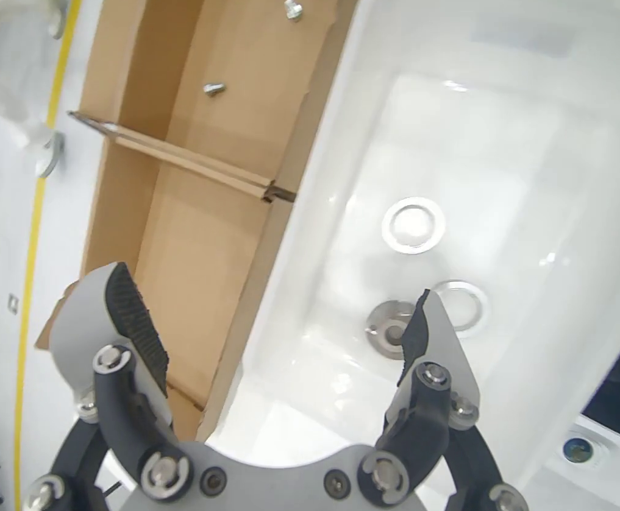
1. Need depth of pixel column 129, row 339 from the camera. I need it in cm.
8.0 cm.
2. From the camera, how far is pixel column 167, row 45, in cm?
32.4 cm.
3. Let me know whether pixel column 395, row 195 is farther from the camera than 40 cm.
Nope.
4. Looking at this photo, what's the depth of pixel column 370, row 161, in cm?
28.6 cm.
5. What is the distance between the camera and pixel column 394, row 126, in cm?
27.9 cm.
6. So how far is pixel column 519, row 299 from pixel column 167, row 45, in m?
0.439 m.
